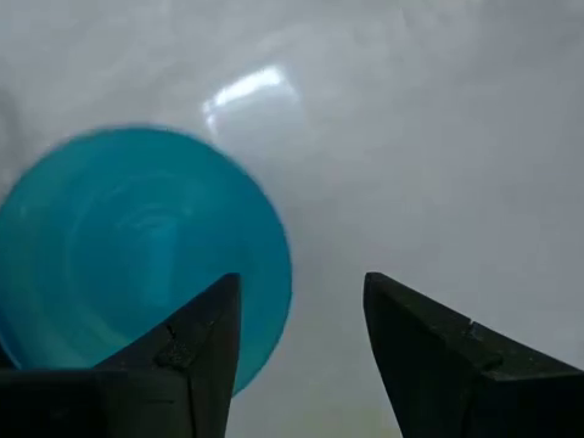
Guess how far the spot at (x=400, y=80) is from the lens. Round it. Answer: 21 cm from the camera.
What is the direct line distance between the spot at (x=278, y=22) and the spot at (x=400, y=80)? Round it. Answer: They're about 7 cm apart.
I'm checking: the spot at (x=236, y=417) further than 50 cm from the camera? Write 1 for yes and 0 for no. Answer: 0
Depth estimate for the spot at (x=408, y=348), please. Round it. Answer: Close to 8 cm.
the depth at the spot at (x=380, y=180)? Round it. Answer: Roughly 22 cm from the viewpoint.
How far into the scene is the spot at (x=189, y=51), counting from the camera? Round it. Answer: 20 cm from the camera.
